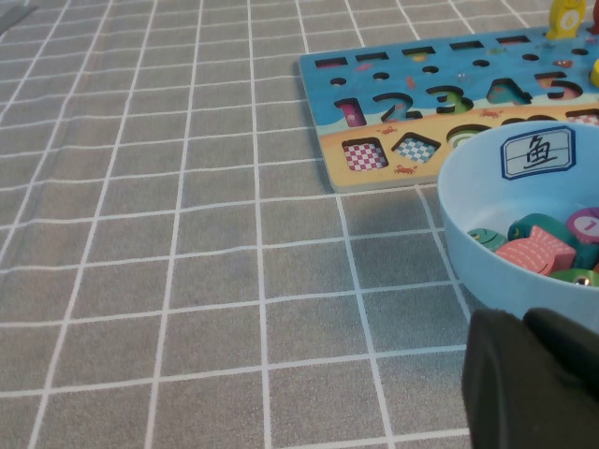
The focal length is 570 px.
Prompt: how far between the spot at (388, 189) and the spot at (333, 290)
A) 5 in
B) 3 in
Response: B

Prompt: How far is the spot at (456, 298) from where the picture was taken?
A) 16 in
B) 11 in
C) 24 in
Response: B

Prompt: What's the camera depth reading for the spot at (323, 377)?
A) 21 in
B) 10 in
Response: B

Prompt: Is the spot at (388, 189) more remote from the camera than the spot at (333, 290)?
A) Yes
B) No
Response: A

